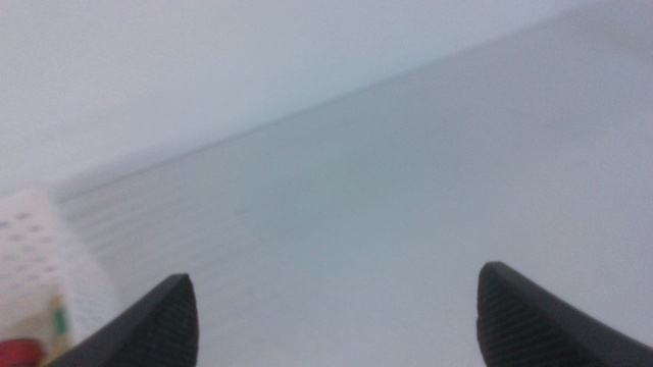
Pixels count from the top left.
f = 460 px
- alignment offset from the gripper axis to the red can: Left by 24.2 cm / down by 18.3 cm.
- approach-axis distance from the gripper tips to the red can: 18.9 cm.
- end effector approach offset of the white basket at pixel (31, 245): 23.1 cm.
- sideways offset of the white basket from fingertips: Left by 24.1 cm.
